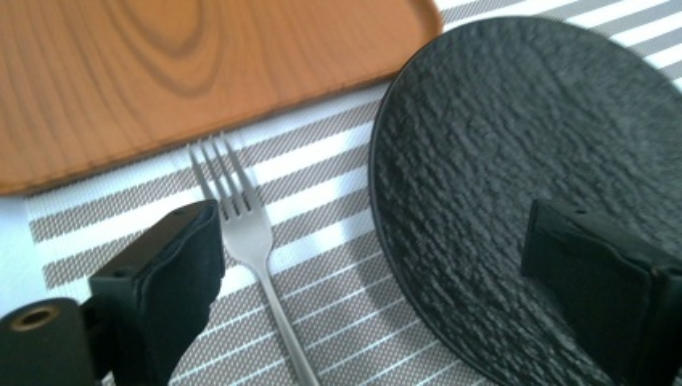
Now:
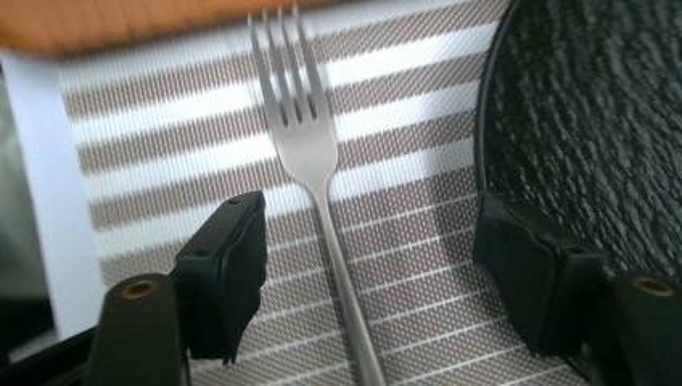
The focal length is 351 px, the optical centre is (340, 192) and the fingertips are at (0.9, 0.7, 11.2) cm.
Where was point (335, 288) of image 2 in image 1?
[284, 348]
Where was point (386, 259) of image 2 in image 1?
[325, 315]
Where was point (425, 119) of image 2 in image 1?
[337, 197]
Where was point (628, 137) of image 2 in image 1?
[485, 188]
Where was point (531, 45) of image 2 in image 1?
[400, 135]
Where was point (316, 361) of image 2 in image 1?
out of view
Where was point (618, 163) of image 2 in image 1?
[483, 208]
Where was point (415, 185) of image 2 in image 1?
[338, 250]
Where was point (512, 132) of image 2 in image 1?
[399, 198]
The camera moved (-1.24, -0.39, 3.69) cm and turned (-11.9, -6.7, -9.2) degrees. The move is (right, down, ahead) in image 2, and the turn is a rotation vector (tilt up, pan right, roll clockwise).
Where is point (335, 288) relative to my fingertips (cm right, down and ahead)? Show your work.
In image 1: (284, 348)
Lens distortion: small
Without the rotation = (284, 348) rotated by (11.9, 6.7, 9.2) degrees = (311, 259)
Parallax in y = 259 − 288 = -29 px
Pixels from centre = 259 − 192 = 67 px
Depth = (focal length × move down − pixels from centre × move ahead) ÷ parallax = (351 × (-0.39) − 67 × 3.69) ÷ (-29) = (-136.89 − 247.23) ÷ (-29) = -384.12 ÷ (-29) = 13.2 cm
Right of the camera = (x − centre x) × depth ÷ focal length = (335 − 340) × 13.2 ÷ 351 = -0.2 cm
Down from the camera = (y − centre y) × depth ÷ focal length = (288 − 192) × 13.2 ÷ 351 = 3.6 cm
Offset = (right, down, depth) − fingertips = (-0.2, 3.6, 13.2) − (0.9, 0.7, 11.2) = (-1.1, 2.9, 2.0) cm
Between the fingers? no
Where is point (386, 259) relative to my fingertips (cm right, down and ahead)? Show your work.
In image 1: (325, 315)
Lens distortion: small
Without the rotation = (325, 315) rotated by (11.9, 6.7, 9.2) degrees = (353, 237)
Parallax in x = 353 − 386 = -33 px
Pixels from centre = 353 − 340 = 13 px
Depth = (focal length × move right − pixels from centre × move ahead) ÷ parallax = (351 × (-1.24) − 13 × 3.69) ÷ (-33) = (-435.24 − 47.97) ÷ (-33) = -483.21 ÷ (-33) = 14.6 cm
Right of the camera = (x − centre x) × depth ÷ focal length = (386 − 340) × 14.6 ÷ 351 = 1.9 cm
Down from the camera = (y − centre y) × depth ÷ focal length = (259 − 192) × 14.6 ÷ 351 = 2.8 cm
Offset = (right, down, depth) − fingertips = (1.9, 2.8, 14.6) − (0.9, 0.7, 11.2) = (1.0, 2.1, 3.4) cm
Between the fingers? no
